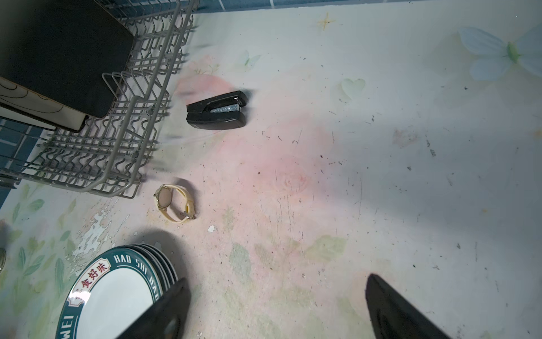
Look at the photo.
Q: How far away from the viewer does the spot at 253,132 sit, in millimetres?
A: 315 mm
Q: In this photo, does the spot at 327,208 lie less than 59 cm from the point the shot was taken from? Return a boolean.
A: true
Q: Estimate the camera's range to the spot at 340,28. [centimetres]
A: 32.5 cm
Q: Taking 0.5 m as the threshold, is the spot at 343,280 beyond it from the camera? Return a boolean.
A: false
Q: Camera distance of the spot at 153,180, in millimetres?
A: 345 mm
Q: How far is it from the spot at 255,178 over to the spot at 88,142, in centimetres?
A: 40.5 cm
